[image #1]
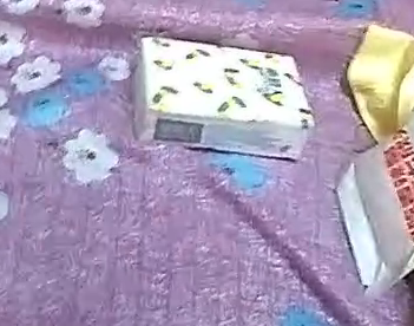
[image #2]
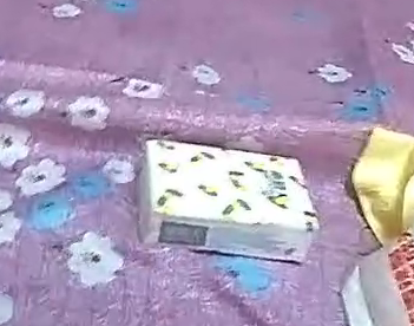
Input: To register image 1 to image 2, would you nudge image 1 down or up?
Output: down
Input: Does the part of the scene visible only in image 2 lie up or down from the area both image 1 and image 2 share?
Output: up
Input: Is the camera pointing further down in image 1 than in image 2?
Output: yes
